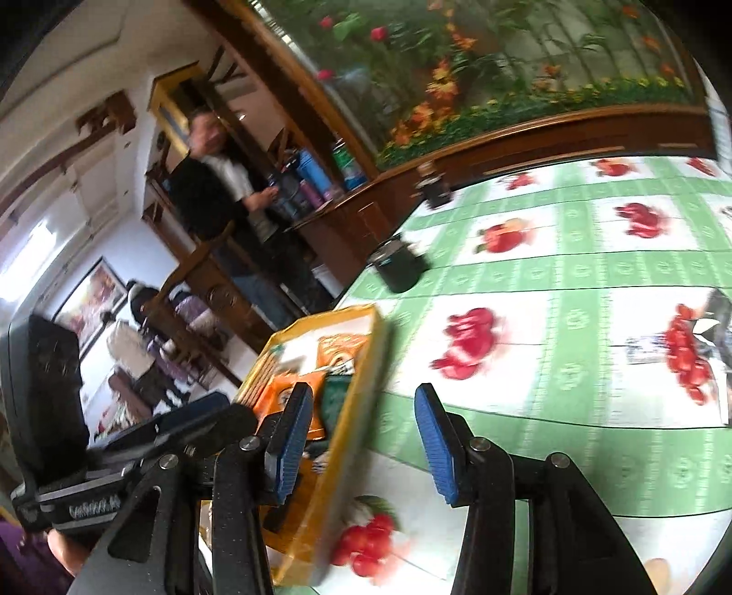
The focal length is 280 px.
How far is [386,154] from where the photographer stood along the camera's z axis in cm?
129.2

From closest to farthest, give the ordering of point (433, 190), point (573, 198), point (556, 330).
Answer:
point (556, 330) → point (573, 198) → point (433, 190)

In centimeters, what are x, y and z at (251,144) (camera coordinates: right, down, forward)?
(-89.0, -138.2, 182.9)

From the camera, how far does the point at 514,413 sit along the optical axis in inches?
7.01

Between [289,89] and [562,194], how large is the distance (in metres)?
1.62

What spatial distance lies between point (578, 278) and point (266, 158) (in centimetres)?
230.5

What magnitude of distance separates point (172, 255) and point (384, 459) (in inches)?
187.87

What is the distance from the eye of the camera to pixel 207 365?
2848mm

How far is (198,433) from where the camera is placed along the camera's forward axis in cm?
10.2

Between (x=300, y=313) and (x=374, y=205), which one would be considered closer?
(x=300, y=313)

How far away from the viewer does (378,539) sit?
0.16 metres

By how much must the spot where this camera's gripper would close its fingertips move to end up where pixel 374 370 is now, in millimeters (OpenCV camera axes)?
(12, 18, 150)

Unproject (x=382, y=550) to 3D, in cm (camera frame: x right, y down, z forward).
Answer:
(1.5, 17.0, 15.0)

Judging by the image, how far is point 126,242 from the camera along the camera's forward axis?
316.5 centimetres

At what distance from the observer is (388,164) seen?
1.32 meters

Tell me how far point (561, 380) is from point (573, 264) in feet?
0.47

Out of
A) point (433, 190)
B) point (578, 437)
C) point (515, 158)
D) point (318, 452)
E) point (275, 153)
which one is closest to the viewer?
point (578, 437)

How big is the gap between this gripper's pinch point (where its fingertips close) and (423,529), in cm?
12.1

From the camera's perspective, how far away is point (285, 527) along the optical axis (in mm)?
172

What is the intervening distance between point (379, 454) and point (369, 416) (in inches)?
1.68

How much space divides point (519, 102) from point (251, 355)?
9.144ft

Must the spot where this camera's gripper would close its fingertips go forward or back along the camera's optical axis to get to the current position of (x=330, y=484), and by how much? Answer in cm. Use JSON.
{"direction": "forward", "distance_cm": 5.1}

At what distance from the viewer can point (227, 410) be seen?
118mm

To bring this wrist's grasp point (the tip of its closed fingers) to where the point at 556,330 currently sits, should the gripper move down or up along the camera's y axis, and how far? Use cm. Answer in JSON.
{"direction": "up", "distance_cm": 2.4}

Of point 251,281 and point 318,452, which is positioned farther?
point 251,281

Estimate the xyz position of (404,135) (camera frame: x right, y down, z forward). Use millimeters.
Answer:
(208, -876, 1152)
